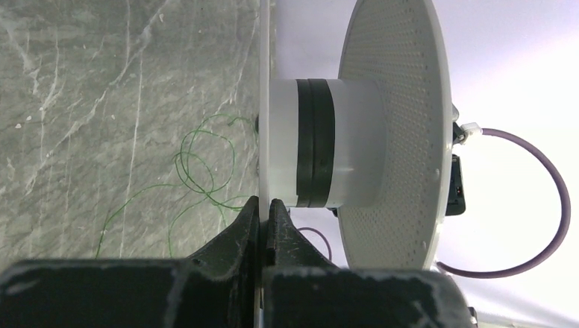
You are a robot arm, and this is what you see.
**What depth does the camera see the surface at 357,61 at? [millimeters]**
About 201 mm from the camera.

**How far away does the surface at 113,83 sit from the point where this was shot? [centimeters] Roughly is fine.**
About 35 cm from the camera.

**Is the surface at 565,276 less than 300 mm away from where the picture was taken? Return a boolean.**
false

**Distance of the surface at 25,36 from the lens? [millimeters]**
Roughly 263 mm.

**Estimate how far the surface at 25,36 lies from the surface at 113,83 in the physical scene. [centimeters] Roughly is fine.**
That's roughly 9 cm.

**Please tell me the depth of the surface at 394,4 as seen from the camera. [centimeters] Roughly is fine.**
The depth is 16 cm.

